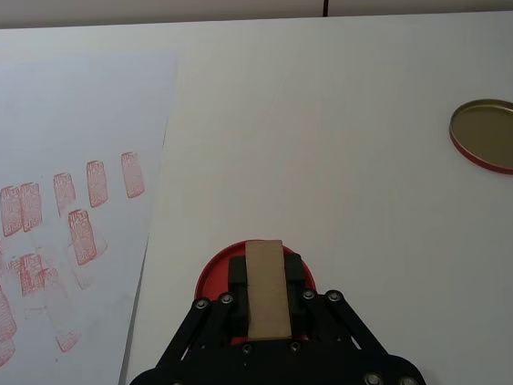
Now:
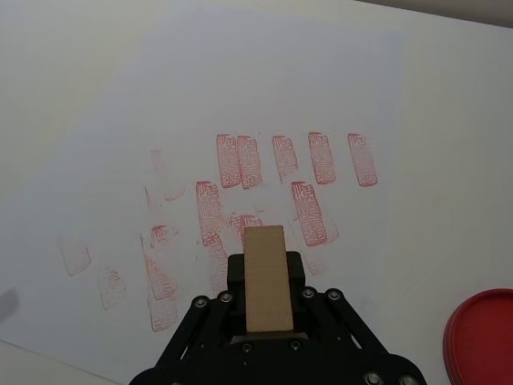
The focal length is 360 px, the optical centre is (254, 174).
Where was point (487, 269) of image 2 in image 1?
[233, 238]
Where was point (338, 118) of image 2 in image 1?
[113, 143]
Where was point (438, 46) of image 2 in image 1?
[202, 57]
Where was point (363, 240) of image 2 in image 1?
[129, 245]
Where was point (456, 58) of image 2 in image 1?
[217, 63]
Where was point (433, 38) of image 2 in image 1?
[198, 50]
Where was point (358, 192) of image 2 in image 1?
[127, 204]
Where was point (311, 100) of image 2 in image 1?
[89, 134]
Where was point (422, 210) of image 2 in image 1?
[182, 203]
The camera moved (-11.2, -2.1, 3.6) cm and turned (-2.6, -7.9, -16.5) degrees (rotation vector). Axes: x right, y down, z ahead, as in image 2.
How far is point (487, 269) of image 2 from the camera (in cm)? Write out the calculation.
Same point in image 1: (233, 238)
Lens distortion: small
Without the rotation = (233, 238) rotated by (2.6, 7.9, 16.5) degrees = (267, 220)
Parallax in x = 267 - 487 = -220 px
Pixels from centre = 267 - 254 = 13 px
Depth = (focal length * move right - pixels from centre * move ahead) / parallax = (360 * (-11.2) - 13 * 3.6) / (-220) = (-4032 - 46.8) / (-220) = -4078.8 / (-220) = 18.5 cm
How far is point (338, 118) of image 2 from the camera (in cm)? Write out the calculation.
Same point in image 1: (113, 143)
Lens distortion: small
Without the rotation = (113, 143) rotated by (2.6, 7.9, 16.5) degrees = (182, 98)
Parallax in x = 182 - 338 = -156 px
Pixels from centre = 182 - 254 = -72 px
Depth = (focal length * move right - pixels from centre * move ahead) / parallax = (360 * (-11.2) - (-72) * 3.6) / (-156) = (-4032 - (-259.2)) / (-156) = -3772.8 / (-156) = 24.2 cm
